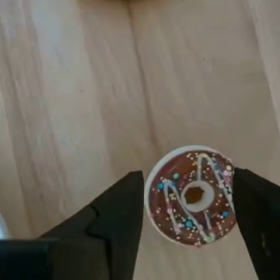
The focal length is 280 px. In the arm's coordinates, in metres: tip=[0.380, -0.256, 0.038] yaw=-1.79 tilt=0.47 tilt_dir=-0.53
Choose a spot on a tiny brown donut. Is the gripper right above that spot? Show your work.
Tiny brown donut: at (193, 195)
Where the gripper would land: (173, 172)
Offset right in the image ≈ 0.010 m
Offset up in the image ≈ -0.012 m
Image right, in the arm's axes = (cos(yaw), sin(yaw)) = (cos(-1.79), sin(-1.79)) = (-0.217, -0.976)
Image up, in the arm's axes = (-sin(yaw), cos(yaw)) = (0.976, -0.217)
Move = offset right × image right + offset up × image up = 0.010 × (-0.217, -0.976) + (-0.012) × (0.976, -0.217) = (-0.014, -0.007) m
New position = tip + move = (0.380, -0.256) + (-0.014, -0.007) = (0.366, -0.263) m
Distance to move = √((-0.014)² + (-0.007)²) = 0.016 m
Lined up (within 0.02 m)? 0.016 < 0.02, so yes
